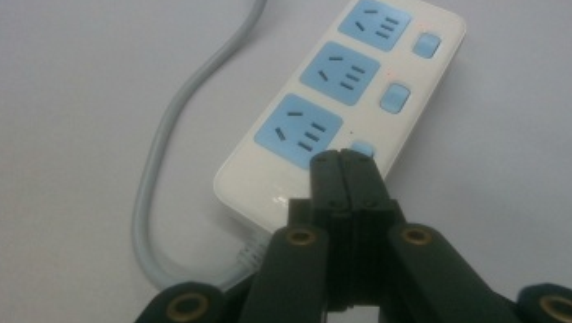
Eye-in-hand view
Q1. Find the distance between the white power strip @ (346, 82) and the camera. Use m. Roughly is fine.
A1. The depth is 0.19 m.

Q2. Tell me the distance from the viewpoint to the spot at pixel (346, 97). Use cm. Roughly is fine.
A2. 18 cm.

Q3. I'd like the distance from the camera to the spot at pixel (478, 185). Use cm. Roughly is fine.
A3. It's 19 cm away.

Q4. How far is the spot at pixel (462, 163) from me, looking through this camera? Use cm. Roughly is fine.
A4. 19 cm, roughly.

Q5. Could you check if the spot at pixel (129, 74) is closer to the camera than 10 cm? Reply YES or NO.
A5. NO

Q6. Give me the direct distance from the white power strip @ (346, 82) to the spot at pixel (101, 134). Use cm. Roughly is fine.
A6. Around 15 cm, point to point.

